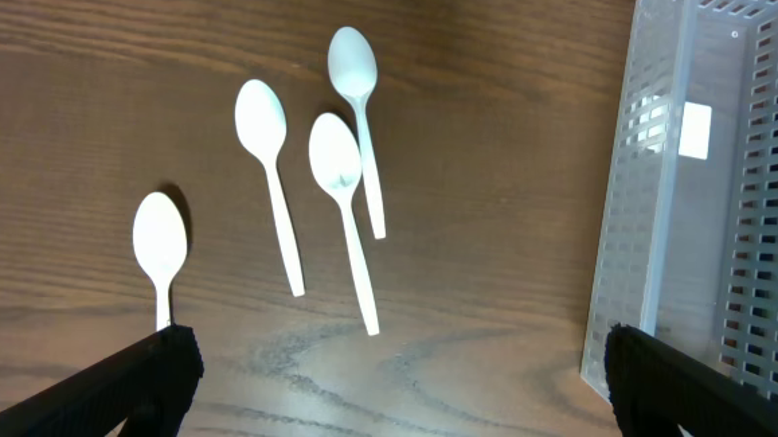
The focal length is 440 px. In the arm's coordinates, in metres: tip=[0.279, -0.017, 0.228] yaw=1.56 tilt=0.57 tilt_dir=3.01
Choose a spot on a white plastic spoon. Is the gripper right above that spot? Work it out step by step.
White plastic spoon: pixel (354, 73)
Spot straight below the gripper: (370, 273)
Offset right in the image ≈ -0.016 m
Offset up in the image ≈ 0.152 m
Image right, in the arm's axes = (cos(yaw), sin(yaw)) = (cos(1.56), sin(1.56)) = (0.011, 1.000)
Image up, in the arm's axes = (-sin(yaw), cos(yaw)) = (-1.000, 0.011)
Move = offset right * image right + offset up * image up = -0.016 * (0.011, 1.000) + 0.152 * (-1.000, 0.011) = (-0.152, -0.014) m
Goal = tip + move = (0.279, -0.017) + (-0.152, -0.014) = (0.127, -0.031) m
Length of the move = sqrt((-0.152)^2 + (-0.014)^2) = 0.153 m
Lined up (within 0.02 m)? 0.153 >= 0.02, so no
